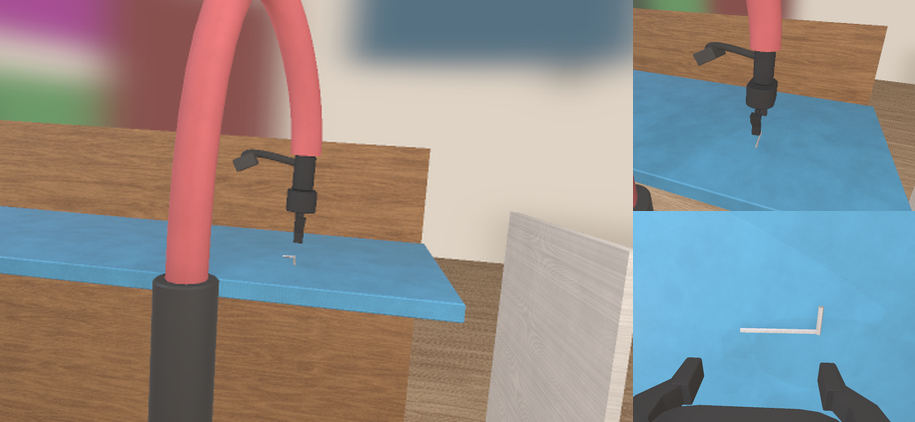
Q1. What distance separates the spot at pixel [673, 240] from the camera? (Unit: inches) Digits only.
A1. 6.5

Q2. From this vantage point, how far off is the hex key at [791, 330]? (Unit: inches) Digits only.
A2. 7.6

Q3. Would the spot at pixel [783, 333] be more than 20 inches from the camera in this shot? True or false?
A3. false

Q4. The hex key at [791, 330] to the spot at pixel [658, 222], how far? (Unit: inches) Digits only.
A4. 5.0

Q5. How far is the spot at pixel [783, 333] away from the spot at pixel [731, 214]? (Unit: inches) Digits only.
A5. 4.0

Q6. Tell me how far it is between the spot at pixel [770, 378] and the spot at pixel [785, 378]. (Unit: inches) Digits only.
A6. 0.6

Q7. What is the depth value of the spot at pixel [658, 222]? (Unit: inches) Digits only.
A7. 6.3

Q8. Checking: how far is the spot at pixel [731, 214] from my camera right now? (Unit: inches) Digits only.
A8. 6.2

